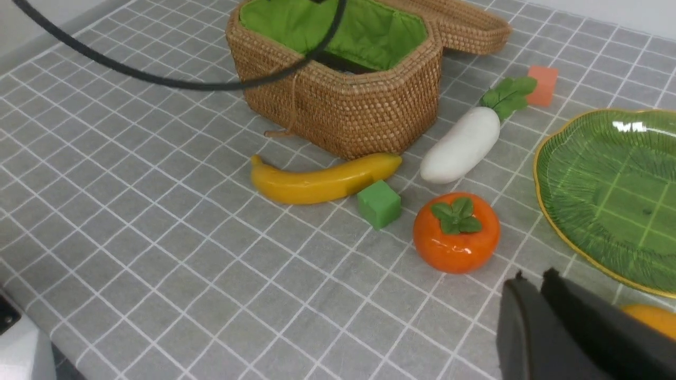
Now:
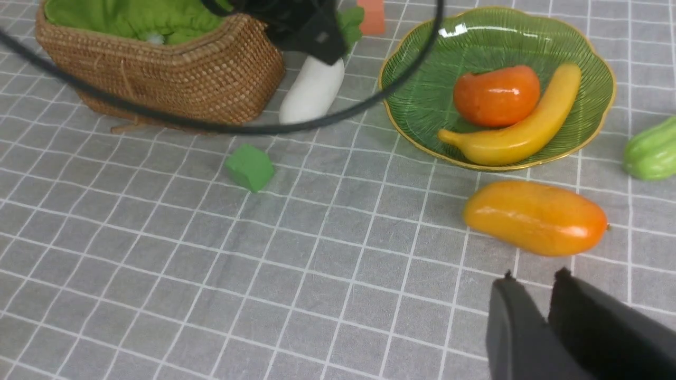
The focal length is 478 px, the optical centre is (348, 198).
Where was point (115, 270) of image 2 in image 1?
[231, 262]
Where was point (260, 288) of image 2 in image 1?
[359, 327]
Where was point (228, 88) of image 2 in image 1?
[381, 124]
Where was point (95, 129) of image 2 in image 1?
[248, 126]
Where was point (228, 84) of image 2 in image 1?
[383, 121]
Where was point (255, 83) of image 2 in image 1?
[407, 125]
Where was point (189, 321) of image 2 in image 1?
[284, 334]
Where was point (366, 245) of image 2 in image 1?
[477, 321]
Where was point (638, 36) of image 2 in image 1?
out of view
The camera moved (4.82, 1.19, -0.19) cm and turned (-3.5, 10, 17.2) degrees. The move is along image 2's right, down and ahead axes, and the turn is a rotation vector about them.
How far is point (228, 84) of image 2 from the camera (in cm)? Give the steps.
Same point in image 1: (383, 121)
Lens distortion: small
With the camera's turn undone = (383, 121) rotated by (3.5, -10, -17.2) degrees = (271, 96)
Disparity in x = 271 - 228 = 43 px
Pixels from centre = 271 - 348 = -77 px
Depth = (focal length * move right - pixels from centre * move ahead) / disparity = (478 * 4.82 - (-77) * (-0.19)) / 43 = (2303.96 - 14.63) / 43 = 2289.33 / 43 = 53.2 cm
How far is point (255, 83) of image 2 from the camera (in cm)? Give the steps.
Same point in image 1: (407, 125)
Lens distortion: small
With the camera's turn undone = (407, 125) rotated by (3.5, -10, -17.2) degrees = (296, 93)
Disparity in x = 296 - 255 = 41 px
Pixels from centre = 296 - 348 = -52 px
Depth = (focal length * move right - pixels from centre * move ahead) / disparity = (478 * 4.82 - (-52) * (-0.19)) / 41 = (2303.96 - 9.88) / 41 = 2294.08 / 41 = 56.0 cm
